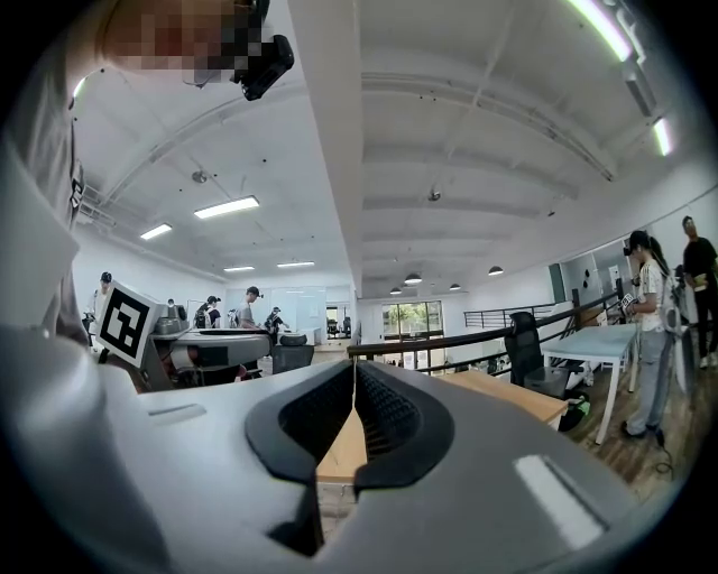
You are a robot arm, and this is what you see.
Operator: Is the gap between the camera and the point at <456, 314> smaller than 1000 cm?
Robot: Yep.
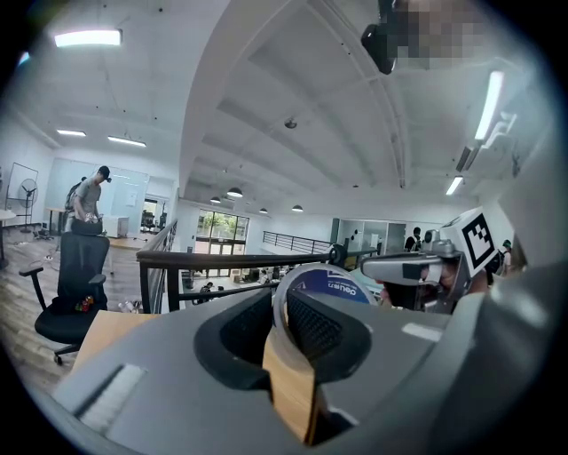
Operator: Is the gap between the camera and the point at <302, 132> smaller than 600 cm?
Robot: Yep.
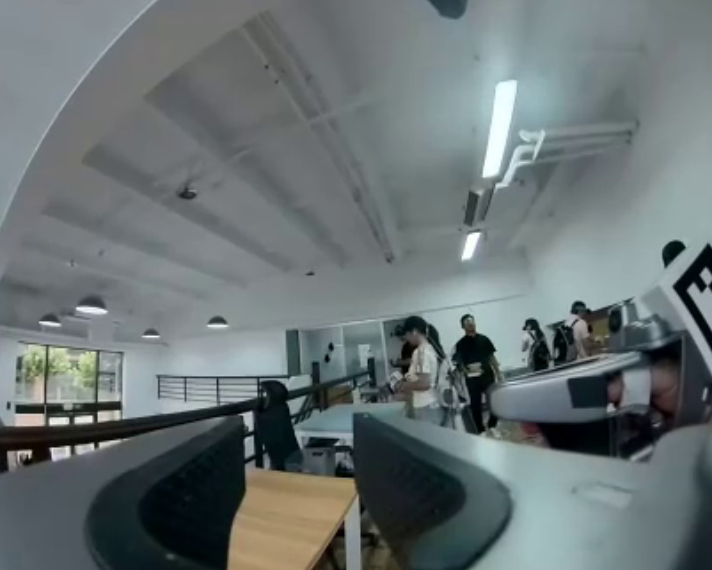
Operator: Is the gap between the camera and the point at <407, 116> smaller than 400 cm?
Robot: Yep.
